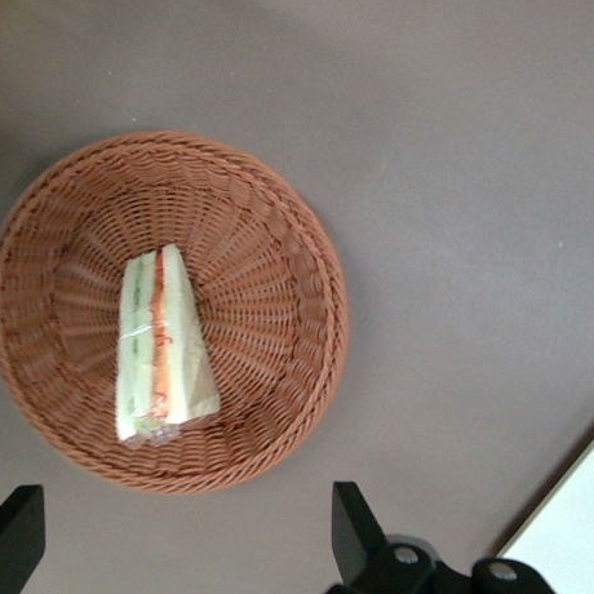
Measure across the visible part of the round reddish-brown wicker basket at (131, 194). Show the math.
Actual size ≈ 28.8 cm
Edges: (166, 133), (166, 492)
Apparent size = 492 - 133 = 359 px
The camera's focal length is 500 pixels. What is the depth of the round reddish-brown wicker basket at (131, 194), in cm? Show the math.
Depth = focal length · actual size / apparent size = 500 · 28.8 / 359 = 40.1 cm
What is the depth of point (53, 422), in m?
0.42
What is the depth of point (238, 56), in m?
0.41
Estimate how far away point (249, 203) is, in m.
0.40
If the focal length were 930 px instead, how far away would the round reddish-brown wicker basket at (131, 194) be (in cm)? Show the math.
Depth = focal length · actual size / apparent size = 930 · 28.8 / 359 = 74.6 cm
